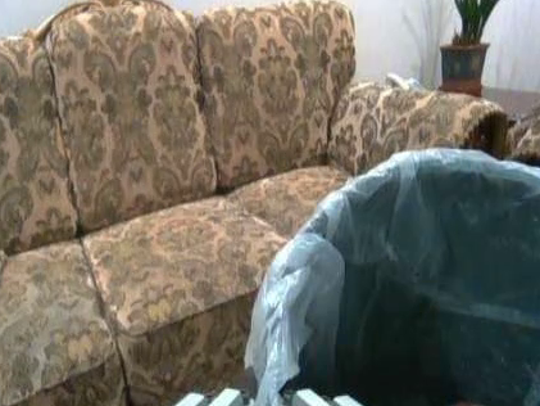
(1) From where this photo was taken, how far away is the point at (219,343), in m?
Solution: around 1.07 m
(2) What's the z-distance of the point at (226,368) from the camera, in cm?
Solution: around 110 cm
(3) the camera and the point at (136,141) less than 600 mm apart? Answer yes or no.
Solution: no
